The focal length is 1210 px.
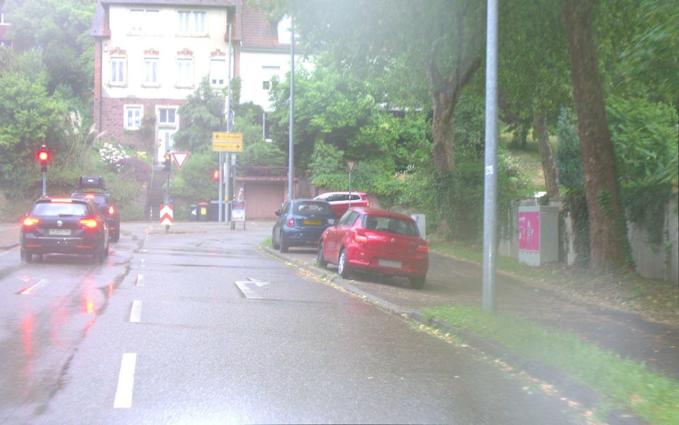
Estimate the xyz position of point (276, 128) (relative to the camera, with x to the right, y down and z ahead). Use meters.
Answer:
(-3.92, -5.14, 78.60)

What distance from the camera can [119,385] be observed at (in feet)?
32.3

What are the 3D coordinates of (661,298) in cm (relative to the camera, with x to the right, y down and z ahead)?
(617, 171, 2306)

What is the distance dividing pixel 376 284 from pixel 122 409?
15.6 metres

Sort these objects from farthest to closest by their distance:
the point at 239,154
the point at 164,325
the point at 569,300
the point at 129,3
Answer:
the point at 129,3 > the point at 239,154 > the point at 569,300 > the point at 164,325

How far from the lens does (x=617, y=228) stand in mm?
24845

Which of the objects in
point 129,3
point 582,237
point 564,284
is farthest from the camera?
point 129,3

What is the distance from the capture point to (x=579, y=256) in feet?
103

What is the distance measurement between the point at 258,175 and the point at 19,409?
2536 inches

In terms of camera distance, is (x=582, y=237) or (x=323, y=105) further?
(x=323, y=105)

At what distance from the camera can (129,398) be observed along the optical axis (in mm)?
9181

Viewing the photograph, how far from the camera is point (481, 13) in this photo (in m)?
34.8

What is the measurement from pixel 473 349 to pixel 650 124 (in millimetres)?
35845

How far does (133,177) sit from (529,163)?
76.7 feet

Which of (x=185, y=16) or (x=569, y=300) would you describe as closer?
(x=569, y=300)

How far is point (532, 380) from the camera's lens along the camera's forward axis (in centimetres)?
1072

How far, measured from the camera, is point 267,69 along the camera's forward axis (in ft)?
257

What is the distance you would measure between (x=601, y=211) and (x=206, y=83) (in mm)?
55169

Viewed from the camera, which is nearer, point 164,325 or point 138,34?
point 164,325

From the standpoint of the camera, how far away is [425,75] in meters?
45.1

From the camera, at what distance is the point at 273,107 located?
257 feet

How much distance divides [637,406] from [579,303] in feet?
46.4

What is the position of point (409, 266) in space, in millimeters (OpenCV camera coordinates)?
(1430, 1141, 23881)
